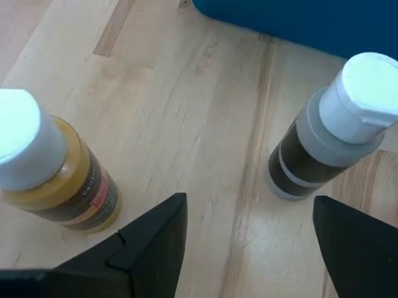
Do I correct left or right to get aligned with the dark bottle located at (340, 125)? right
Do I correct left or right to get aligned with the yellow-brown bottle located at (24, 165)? left
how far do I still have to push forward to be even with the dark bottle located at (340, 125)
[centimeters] 0.9
